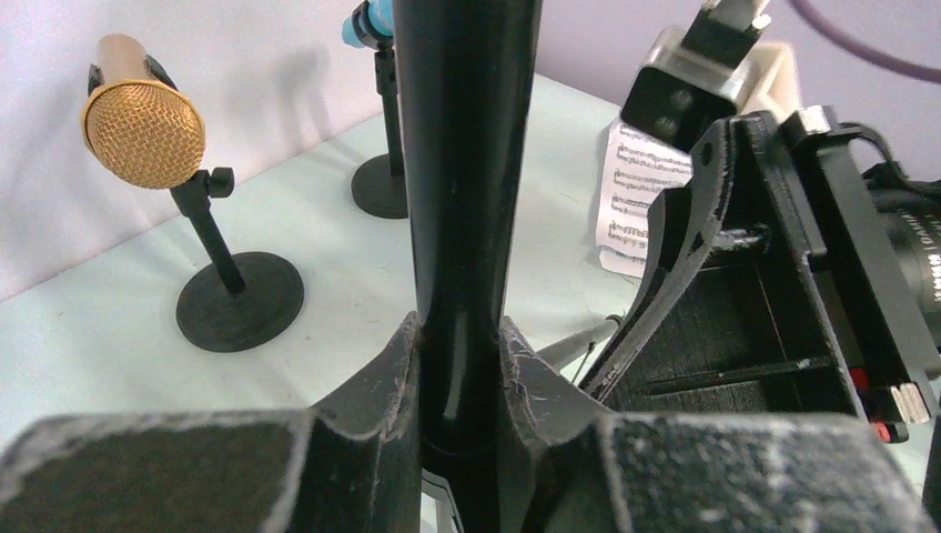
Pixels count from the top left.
Would getting the tan microphone at <142, 121> to the light-blue microphone at <381, 28> involve moving it closer to the camera or farther from the camera? Answer: Farther.
In comparison with the round-based holder at <230, 322>, is the light-blue microphone at <381, 28> positioned left or right in the photo? Answer: Right.
For moving the round-based holder at <230, 322> to the light-blue microphone at <381, 28>, state the direction in the image: up or down. Answer: Up.
From the viewpoint of the camera, is the tan microphone at <142, 121> to the right or left of the light-blue microphone at <381, 28>? Answer: Left.
Along the camera's depth axis, is the round-based holder at <230, 322> closer or farther than the tan microphone at <142, 121>? Answer: Farther.
For the tan microphone at <142, 121> to reach the round-based holder at <230, 322>, which vertical direction in the image does it need to move? Answer: Down.
